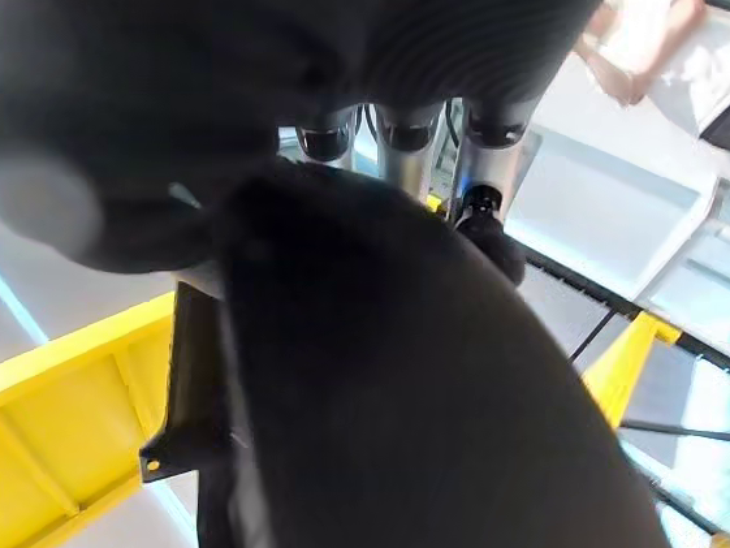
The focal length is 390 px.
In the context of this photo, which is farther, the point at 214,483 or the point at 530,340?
the point at 214,483

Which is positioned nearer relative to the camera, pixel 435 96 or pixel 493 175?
pixel 435 96

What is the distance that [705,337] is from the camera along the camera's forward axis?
887 millimetres

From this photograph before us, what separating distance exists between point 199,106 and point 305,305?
3.3 centimetres

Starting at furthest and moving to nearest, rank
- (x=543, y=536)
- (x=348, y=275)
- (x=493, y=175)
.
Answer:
(x=493, y=175), (x=348, y=275), (x=543, y=536)

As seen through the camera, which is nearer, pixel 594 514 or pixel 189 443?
pixel 594 514

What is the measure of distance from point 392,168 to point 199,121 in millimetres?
84

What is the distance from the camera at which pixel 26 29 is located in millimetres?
41

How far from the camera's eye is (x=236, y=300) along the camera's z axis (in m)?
0.07

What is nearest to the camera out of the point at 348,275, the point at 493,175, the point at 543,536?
the point at 543,536

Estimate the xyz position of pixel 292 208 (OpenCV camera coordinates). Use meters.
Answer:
(-0.014, -0.012, 0.076)

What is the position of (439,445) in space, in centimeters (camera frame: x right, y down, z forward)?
(1.0, 2.3, 5.2)

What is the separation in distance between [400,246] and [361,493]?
0.141 ft

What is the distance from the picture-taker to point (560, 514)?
0.05 meters

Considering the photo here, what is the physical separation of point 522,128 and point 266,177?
0.07 m

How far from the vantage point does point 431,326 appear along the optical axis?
0.06 metres

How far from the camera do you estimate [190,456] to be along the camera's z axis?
0.14 metres

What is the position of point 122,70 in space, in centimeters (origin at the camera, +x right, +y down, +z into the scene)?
(-2.7, -2.3, 4.6)

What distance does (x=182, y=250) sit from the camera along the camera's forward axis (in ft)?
0.24

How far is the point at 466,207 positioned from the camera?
132mm

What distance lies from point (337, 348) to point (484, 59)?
5.1 centimetres

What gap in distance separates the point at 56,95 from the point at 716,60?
1.91 meters

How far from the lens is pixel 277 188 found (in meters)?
0.08
